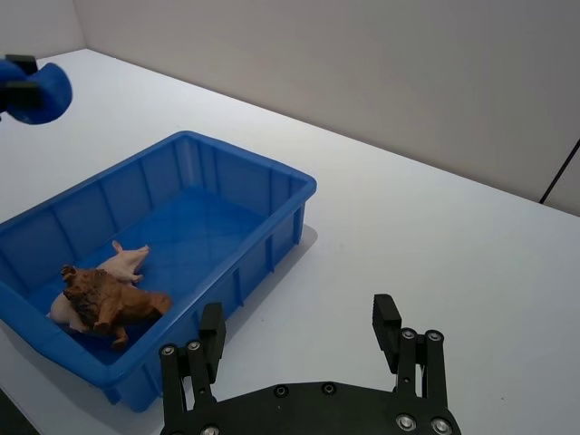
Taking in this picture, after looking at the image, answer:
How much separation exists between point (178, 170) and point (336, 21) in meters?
0.30

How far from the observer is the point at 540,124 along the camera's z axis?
41.7cm

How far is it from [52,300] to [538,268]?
466mm

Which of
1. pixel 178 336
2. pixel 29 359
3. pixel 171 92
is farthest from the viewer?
pixel 171 92

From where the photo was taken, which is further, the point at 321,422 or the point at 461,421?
the point at 461,421

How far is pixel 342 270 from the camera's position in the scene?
1.148 feet

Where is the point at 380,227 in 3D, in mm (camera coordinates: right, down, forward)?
(103, 10, 401)

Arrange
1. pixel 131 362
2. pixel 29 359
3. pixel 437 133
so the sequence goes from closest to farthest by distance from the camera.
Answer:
1. pixel 131 362
2. pixel 29 359
3. pixel 437 133

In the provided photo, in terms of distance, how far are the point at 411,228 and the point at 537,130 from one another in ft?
0.65

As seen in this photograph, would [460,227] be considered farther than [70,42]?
No

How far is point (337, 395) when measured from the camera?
107 mm

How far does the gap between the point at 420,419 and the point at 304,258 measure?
26.2cm

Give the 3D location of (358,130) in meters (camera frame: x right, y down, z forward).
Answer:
(0.109, -0.136, 0.558)

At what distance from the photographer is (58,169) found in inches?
18.35

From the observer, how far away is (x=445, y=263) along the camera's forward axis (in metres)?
0.36

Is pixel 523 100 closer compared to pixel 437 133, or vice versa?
pixel 523 100

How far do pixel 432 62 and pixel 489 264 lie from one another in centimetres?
25.9

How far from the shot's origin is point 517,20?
38.0 cm

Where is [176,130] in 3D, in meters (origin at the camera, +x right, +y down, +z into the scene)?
(-0.175, -0.136, 0.556)

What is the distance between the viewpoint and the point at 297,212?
1.112 feet

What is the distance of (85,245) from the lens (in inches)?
13.31

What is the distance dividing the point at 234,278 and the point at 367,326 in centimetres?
12.2

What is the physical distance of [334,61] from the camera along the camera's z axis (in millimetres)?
521
